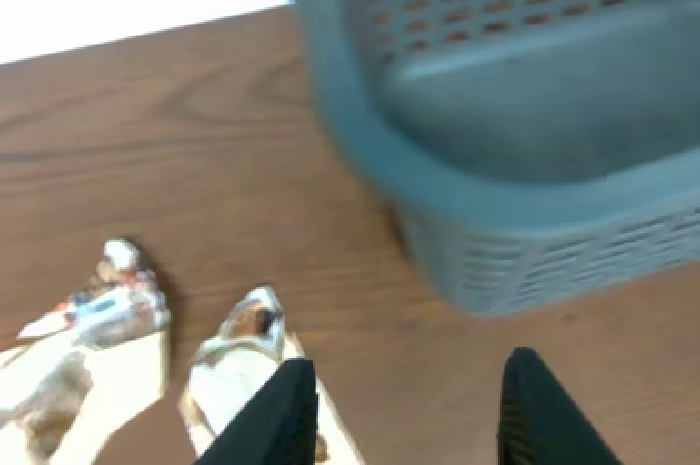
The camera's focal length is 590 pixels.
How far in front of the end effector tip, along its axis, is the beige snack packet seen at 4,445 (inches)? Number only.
7.0

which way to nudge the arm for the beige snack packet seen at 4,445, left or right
left

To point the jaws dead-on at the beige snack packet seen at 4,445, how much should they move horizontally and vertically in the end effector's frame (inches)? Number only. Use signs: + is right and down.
[-9.0, 9.1]

